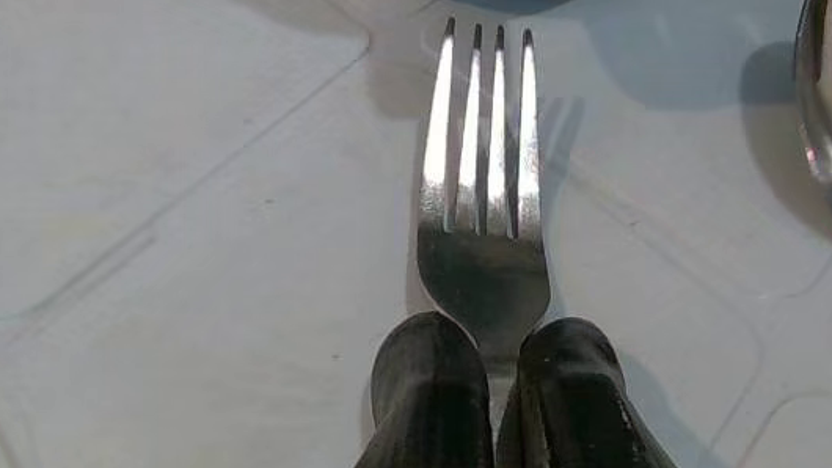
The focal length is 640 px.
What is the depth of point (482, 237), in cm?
12.1
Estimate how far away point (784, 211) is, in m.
0.13
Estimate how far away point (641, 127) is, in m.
0.14
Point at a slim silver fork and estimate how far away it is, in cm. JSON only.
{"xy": [481, 252], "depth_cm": 11.9}
